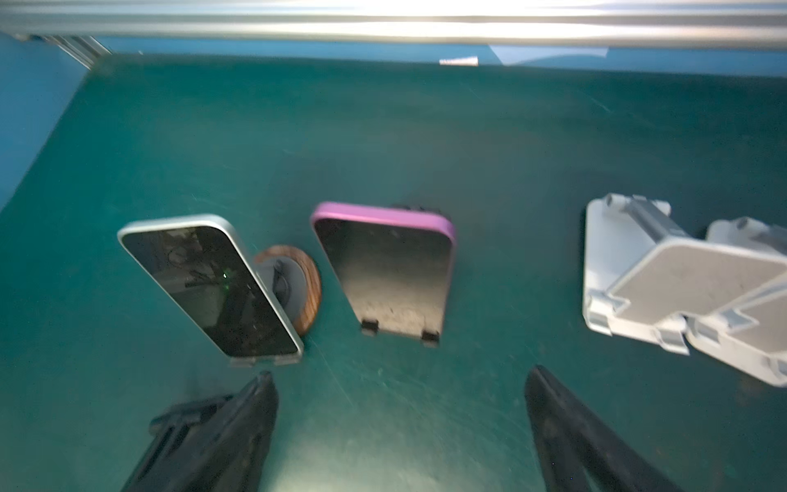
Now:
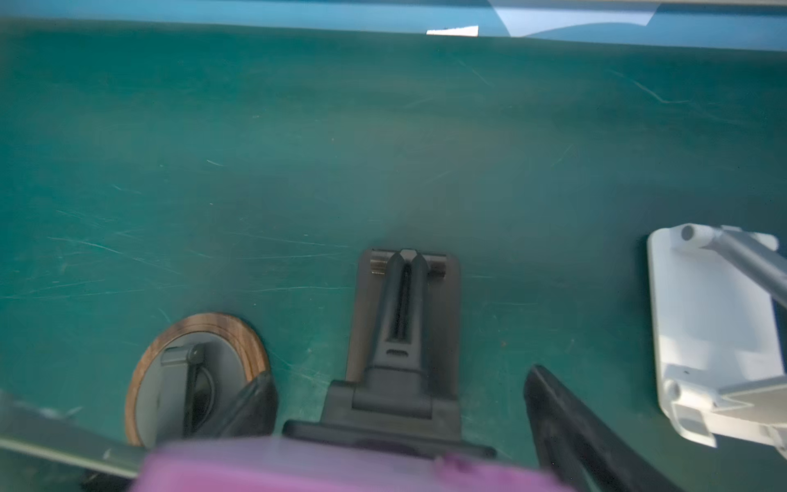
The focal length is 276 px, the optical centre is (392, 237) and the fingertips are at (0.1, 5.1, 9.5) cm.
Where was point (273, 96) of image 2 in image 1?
[330, 108]
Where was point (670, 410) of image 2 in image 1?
[586, 315]
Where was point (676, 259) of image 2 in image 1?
[604, 221]
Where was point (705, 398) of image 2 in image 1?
[607, 305]
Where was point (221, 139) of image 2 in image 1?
[293, 136]
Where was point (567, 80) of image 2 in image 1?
[542, 97]
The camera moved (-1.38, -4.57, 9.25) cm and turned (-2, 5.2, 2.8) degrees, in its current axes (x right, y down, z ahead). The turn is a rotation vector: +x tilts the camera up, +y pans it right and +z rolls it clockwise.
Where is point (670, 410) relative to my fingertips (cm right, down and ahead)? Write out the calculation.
Match in image 1: (586, 315)
Lens distortion: small
Without the rotation = (586, 315) rotated by (2, -5.2, -2.8) degrees = (552, 292)
Shift in x = 552 − 670 = -118 px
Pixels from centre = 552 − 392 = 160 px
Depth = (focal length × move right − pixels from centre × move ahead) / shift = (276 × (-1.38) − 160 × 9.25) / (-118) = (-380.88 − 1480) / (-118) = -1860.88 / (-118) = 15.8 cm
Right of the camera ≈ 15.9 cm
Down from the camera ≈ 9.3 cm
Offset = (right, down, depth) − fingertips = (15.9, 9.3, 15.8) − (0.1, 5.1, 9.5) = (15.8, 4.2, 6.3) cm
Between the fingers? no
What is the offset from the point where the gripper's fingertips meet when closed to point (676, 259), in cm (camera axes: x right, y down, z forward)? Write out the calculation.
Match in image 1: (604, 221)
Lens distortion: small
Without the rotation = (604, 221) rotated by (2, -5.2, -2.8) degrees = (566, 203)
Shift in x = 566 − 676 = -110 px
Pixels from centre = 566 − 392 = 174 px
Depth = (focal length × move right − pixels from centre × move ahead) / shift = (276 × (-1.38) − 174 × 9.25) / (-110) = (-380.88 − 1609.5) / (-110) = -1990.38 / (-110) = 18.1 cm
Right of the camera = (x − centre x) × depth / focal length = (676 − 392) × 18.1 / 276 = 18.6 cm
Down from the camera = (y − centre y) × depth / focal length = (259 − 237) × 18.1 / 276 = 1.4 cm
Offset = (right, down, depth) − fingertips = (18.6, 1.4, 18.1) − (0.1, 5.1, 9.5) = (18.5, -3.7, 8.6) cm
Between the fingers? no
